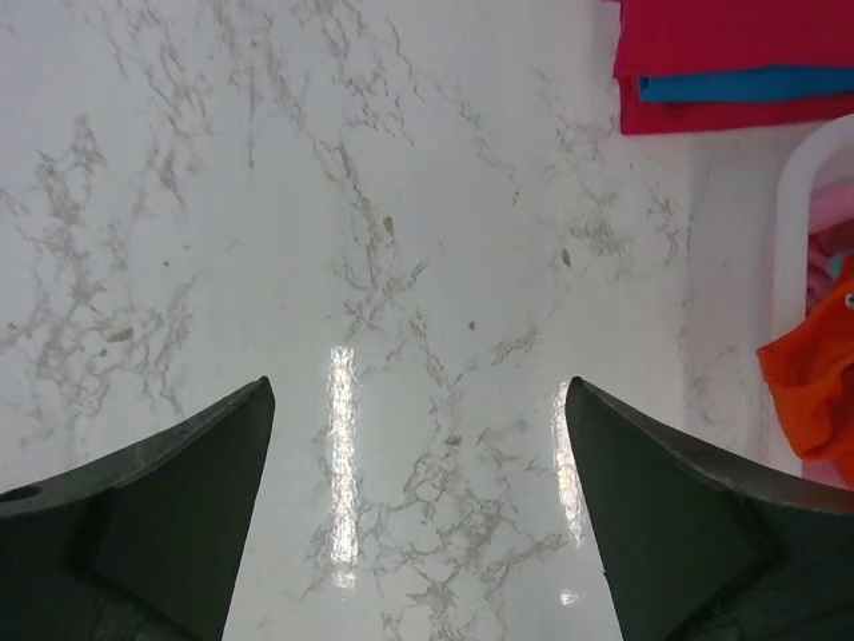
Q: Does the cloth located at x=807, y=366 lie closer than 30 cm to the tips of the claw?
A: Yes
